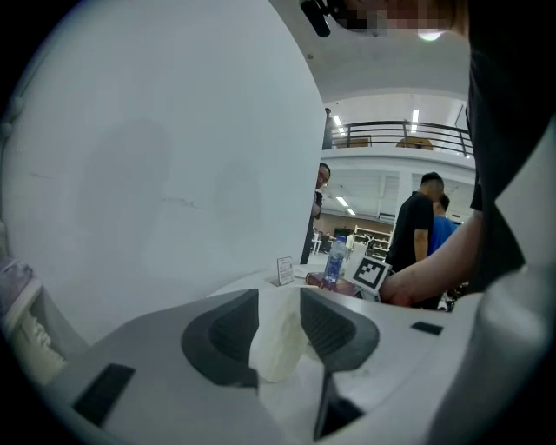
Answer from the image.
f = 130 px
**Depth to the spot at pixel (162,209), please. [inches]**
11.2 in

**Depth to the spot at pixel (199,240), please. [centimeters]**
38.2 cm

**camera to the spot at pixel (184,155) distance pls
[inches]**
12.0 in

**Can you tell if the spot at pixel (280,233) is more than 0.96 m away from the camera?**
No

